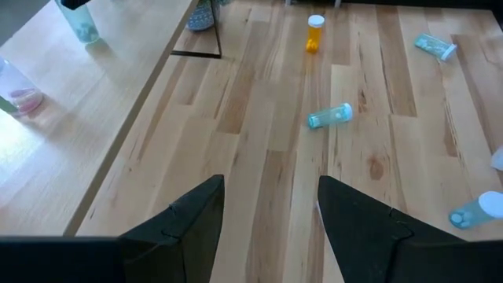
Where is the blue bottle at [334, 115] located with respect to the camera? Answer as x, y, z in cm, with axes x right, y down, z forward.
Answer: (12.2, -4.3, 38.1)
